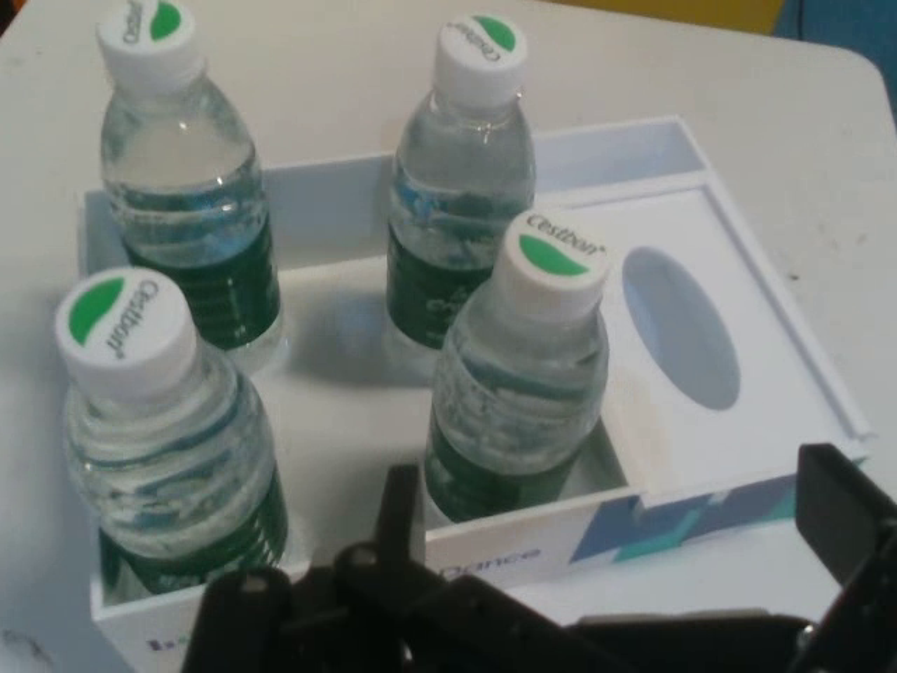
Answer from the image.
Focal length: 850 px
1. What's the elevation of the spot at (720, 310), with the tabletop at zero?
73 millimetres.
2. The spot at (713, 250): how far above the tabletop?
73 millimetres.
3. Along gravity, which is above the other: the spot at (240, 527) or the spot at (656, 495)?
The spot at (240, 527).
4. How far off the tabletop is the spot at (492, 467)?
95 millimetres.
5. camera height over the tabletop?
363 millimetres.
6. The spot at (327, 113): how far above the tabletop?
0 millimetres.
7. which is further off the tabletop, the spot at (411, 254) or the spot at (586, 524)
The spot at (411, 254).
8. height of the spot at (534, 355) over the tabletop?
153 millimetres.
